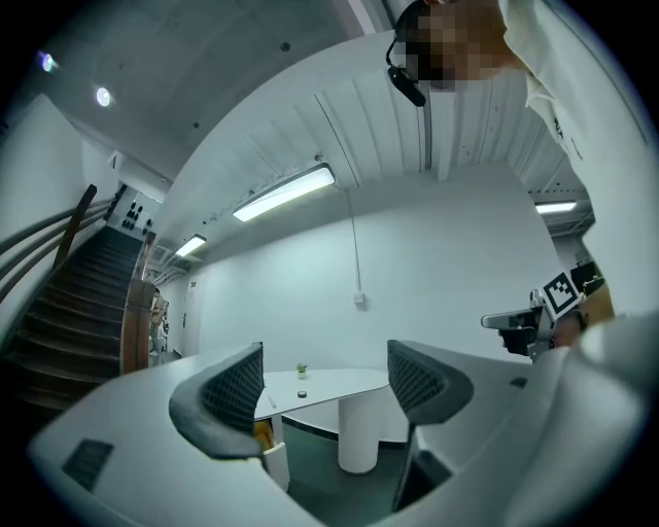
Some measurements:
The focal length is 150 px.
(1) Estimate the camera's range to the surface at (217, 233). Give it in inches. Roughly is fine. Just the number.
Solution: 99
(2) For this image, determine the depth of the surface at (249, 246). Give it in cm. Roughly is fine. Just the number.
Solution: 232
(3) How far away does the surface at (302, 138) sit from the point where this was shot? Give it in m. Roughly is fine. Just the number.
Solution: 1.15
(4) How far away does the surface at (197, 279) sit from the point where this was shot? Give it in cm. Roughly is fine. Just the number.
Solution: 300
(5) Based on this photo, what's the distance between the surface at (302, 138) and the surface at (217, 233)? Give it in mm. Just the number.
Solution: 2338
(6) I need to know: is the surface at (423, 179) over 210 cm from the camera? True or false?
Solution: false
